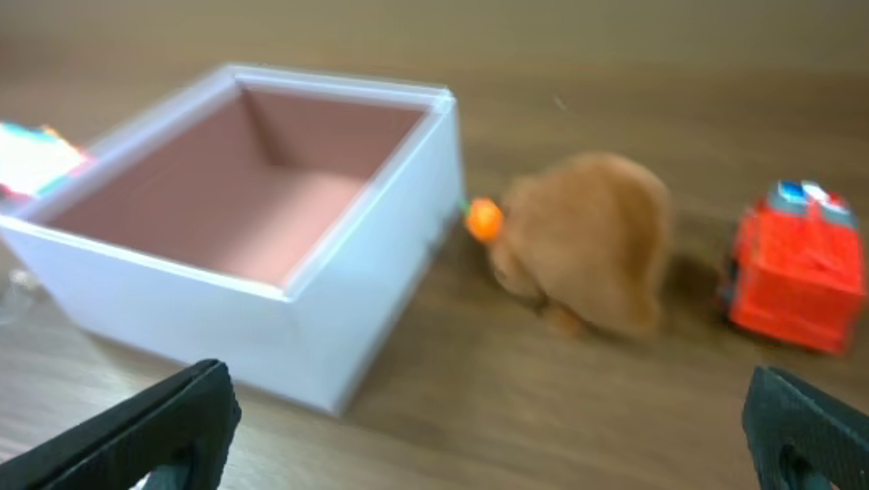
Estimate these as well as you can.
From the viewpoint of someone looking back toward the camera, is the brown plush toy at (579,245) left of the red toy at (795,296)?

No.

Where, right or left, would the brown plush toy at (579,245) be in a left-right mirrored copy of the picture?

Left.

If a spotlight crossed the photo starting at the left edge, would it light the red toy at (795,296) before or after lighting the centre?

After.

